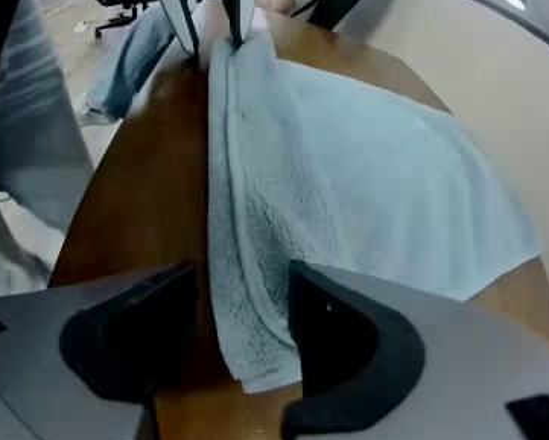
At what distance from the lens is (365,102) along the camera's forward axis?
0.27m

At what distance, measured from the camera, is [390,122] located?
0.27 m

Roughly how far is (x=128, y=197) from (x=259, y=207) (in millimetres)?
78

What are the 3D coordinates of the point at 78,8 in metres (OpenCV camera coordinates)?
(-1.955, -1.983, 1.113)

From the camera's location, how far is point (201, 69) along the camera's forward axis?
0.644 ft

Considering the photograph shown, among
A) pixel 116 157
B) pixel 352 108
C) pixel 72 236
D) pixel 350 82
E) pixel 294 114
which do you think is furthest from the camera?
pixel 350 82

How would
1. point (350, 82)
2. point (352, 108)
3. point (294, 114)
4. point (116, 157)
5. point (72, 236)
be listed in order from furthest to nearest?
1. point (350, 82)
2. point (352, 108)
3. point (294, 114)
4. point (116, 157)
5. point (72, 236)

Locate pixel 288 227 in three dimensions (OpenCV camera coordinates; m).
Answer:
(0.007, 0.004, 0.124)

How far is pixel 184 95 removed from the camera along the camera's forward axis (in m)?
0.17

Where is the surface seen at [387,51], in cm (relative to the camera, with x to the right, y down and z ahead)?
(39.7, -52.0, 59.3)

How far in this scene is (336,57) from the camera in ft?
1.15

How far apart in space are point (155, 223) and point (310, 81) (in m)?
0.24

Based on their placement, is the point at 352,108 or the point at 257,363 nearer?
the point at 257,363

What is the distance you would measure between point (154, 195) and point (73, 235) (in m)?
0.05

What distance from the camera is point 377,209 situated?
0.596ft

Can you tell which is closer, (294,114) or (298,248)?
(298,248)

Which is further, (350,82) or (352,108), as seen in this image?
(350,82)

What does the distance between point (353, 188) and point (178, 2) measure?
0.817ft

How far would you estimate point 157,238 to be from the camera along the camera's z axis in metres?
0.12

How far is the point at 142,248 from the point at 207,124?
4.27 inches

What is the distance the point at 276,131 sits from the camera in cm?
17.0

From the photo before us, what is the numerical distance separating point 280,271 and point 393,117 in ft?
0.91

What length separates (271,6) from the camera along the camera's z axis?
473mm
